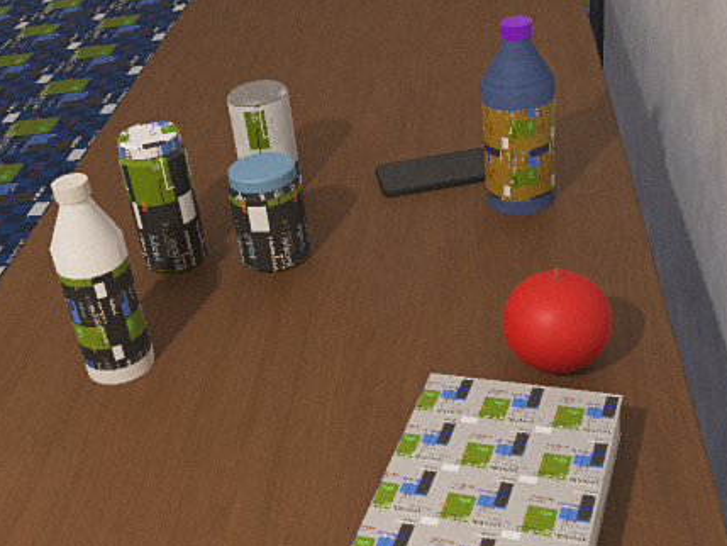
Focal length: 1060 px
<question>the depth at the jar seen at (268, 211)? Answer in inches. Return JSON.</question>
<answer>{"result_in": 39.8}</answer>
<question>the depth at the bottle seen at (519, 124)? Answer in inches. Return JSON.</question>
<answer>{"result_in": 41.2}</answer>
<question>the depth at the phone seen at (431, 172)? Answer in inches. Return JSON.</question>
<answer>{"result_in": 46.7}</answer>
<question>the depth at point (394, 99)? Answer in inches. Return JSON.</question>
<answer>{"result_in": 55.1}</answer>
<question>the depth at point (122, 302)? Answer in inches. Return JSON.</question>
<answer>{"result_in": 34.8}</answer>
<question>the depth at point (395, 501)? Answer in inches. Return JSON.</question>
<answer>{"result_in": 27.8}</answer>
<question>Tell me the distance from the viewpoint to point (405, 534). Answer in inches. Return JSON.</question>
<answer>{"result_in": 26.7}</answer>
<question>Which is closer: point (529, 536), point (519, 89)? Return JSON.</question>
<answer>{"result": "point (529, 536)"}</answer>
